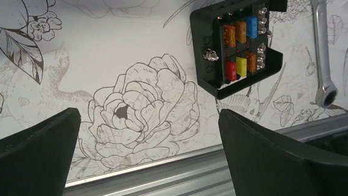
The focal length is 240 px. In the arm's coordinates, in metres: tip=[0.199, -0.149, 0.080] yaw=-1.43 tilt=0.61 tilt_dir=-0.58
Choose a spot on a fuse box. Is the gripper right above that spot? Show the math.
Fuse box: at (238, 46)
Where the gripper would land: (107, 71)
Gap right in the picture ≈ 0.122 m
Gap up in the picture ≈ 0.014 m
Picture right, in the arm's axes = (cos(yaw), sin(yaw)) = (cos(-1.43), sin(-1.43)) = (0.140, -0.990)
Picture up, in the arm's axes = (-sin(yaw), cos(yaw)) = (0.990, 0.140)
Move = gap right × picture right + gap up × picture up = 0.122 × (0.140, -0.990) + 0.014 × (0.990, 0.140) = (0.031, -0.119) m
New position = tip + move = (0.199, -0.149) + (0.031, -0.119) = (0.230, -0.268) m
Distance to move = √(0.031² + (-0.119)²) = 0.123 m
Lined up (within 0.02 m)? 0.123 ≥ 0.02, so no
